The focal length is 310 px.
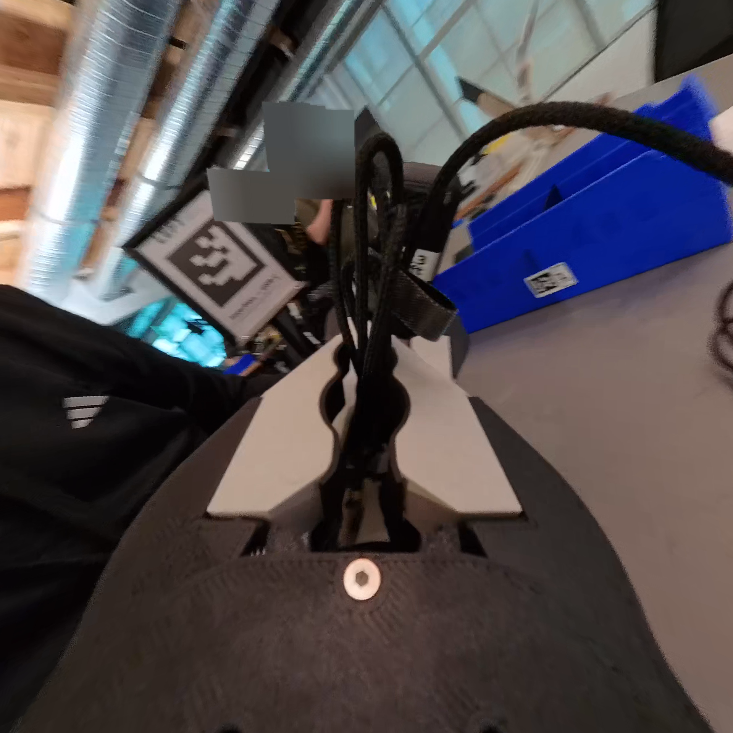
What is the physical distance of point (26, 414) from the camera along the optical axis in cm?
23.7

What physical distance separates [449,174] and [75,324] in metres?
0.38

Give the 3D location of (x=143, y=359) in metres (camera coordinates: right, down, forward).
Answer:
(-0.245, -0.008, 0.338)

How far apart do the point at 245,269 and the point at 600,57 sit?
5.06 m

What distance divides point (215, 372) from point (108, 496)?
21.4 cm

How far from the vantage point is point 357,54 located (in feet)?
12.84

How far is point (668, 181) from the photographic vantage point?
0.24 meters

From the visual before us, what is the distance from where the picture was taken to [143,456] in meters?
0.27

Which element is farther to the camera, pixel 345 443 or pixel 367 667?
pixel 345 443

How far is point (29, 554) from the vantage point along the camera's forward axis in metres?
0.19

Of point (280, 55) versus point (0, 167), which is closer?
point (0, 167)

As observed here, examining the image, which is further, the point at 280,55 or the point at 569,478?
the point at 280,55

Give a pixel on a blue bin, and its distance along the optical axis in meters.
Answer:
(594, 238), 0.290 meters

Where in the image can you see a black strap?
(420, 309)

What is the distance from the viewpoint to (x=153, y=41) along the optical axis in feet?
7.03

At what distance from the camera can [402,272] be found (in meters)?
0.11

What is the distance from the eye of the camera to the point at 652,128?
6.5 centimetres

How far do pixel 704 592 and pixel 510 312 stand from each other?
31.5 centimetres

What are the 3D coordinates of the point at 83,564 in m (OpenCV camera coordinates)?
(-0.187, 0.130, 0.203)
